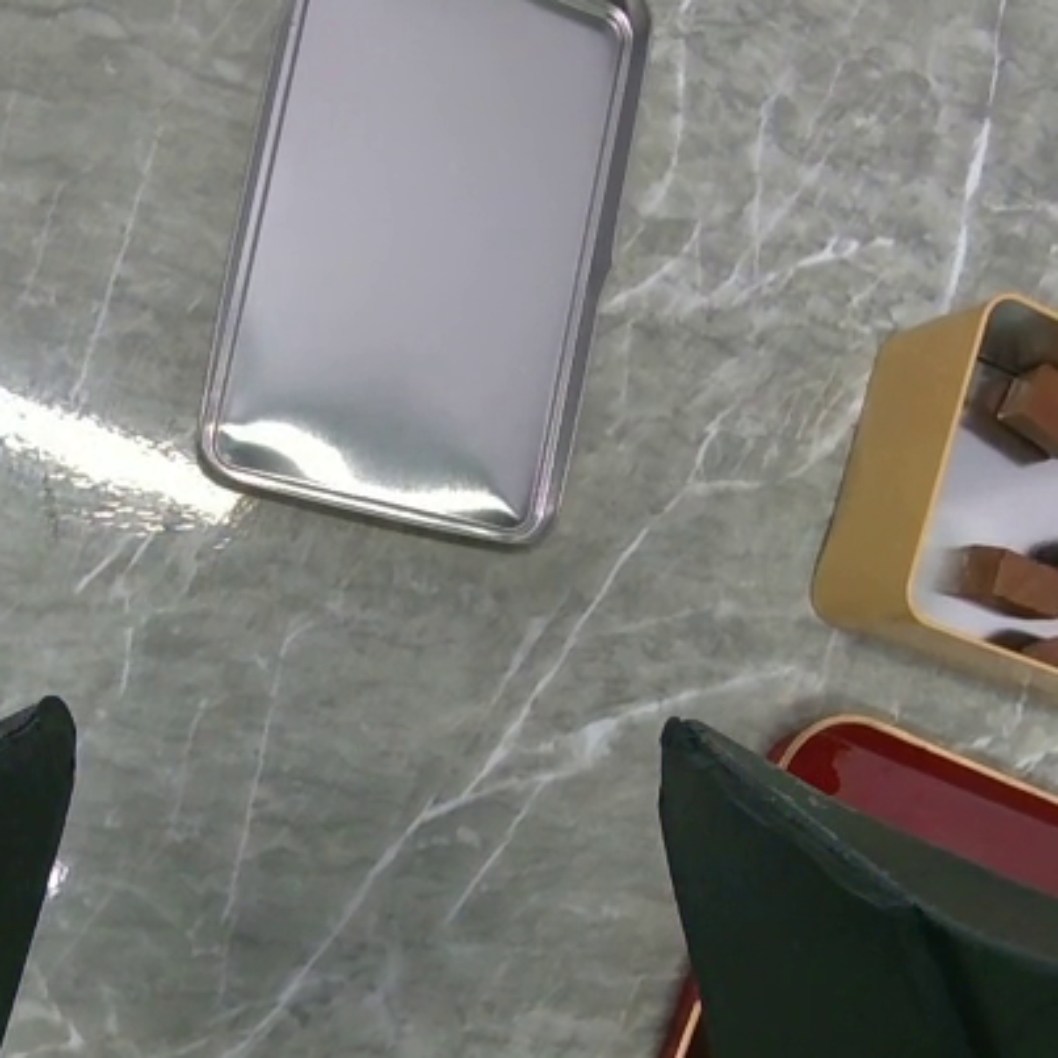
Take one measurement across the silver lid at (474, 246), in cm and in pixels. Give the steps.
Actual span ≈ 12.4 cm
Endpoints: (243, 199), (606, 274)
Span in the image = √((606 − 243)² + (274 − 199)²) = 371 px
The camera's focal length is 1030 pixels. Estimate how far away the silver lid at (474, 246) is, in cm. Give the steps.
Depth = focal length × actual span / span in the image = 1030 × 12.4 / 371 = 34.4 cm
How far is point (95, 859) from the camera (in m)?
0.318
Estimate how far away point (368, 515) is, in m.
0.336
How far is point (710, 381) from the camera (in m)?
0.364
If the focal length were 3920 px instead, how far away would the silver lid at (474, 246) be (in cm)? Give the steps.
Depth = focal length × actual span / span in the image = 3920 × 12.4 / 371 = 131.0 cm
